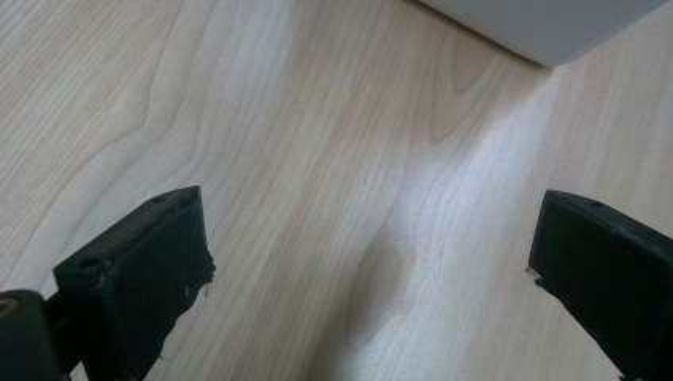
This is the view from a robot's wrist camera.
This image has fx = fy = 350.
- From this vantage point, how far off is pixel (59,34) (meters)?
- Pixel (59,34) sits about 0.15 metres away.
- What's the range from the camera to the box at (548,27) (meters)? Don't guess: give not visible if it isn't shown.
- It's roughly 0.15 metres from the lens.
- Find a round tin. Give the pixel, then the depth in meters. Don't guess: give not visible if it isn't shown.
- not visible
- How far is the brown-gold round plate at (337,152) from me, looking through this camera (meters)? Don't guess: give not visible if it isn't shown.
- not visible
